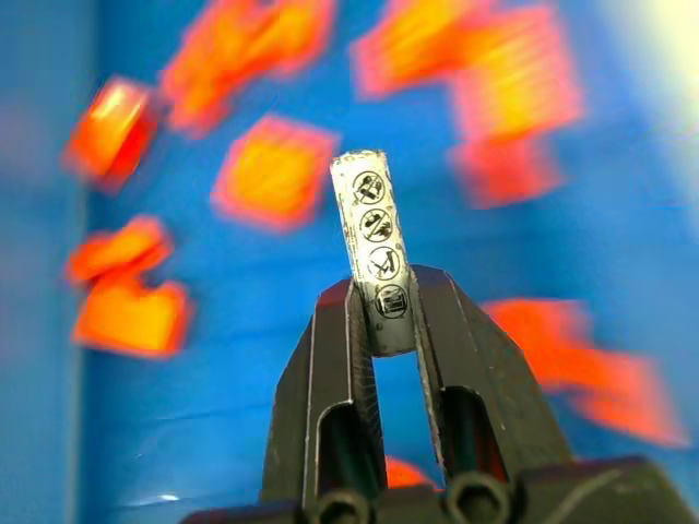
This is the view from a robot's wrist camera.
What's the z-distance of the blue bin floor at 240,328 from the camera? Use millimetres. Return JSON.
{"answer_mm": 155}
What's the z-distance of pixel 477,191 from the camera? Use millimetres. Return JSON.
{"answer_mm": 175}
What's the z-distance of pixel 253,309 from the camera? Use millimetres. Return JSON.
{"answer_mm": 157}
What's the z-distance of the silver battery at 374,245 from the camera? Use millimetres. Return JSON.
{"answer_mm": 97}
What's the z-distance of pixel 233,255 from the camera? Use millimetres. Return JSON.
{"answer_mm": 160}
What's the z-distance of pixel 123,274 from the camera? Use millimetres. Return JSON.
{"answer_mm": 154}
